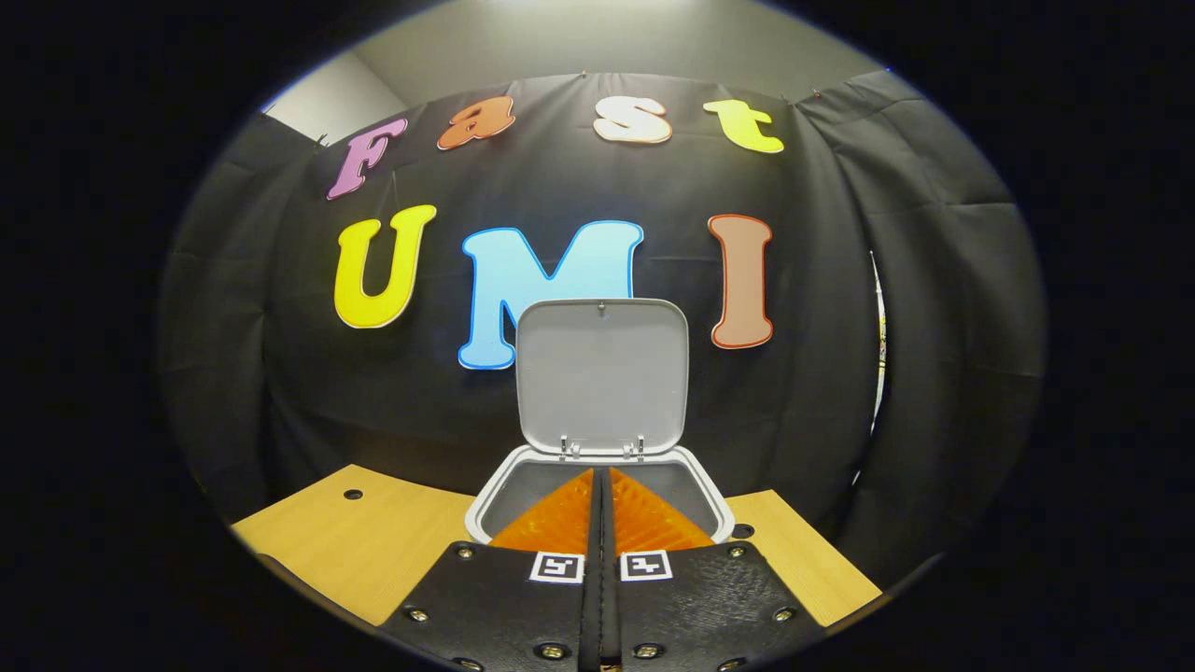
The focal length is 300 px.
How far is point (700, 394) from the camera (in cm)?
54.7
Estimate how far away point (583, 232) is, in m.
0.50
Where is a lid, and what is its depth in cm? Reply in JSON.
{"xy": [599, 346], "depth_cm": 30.2}
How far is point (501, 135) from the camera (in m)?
0.50
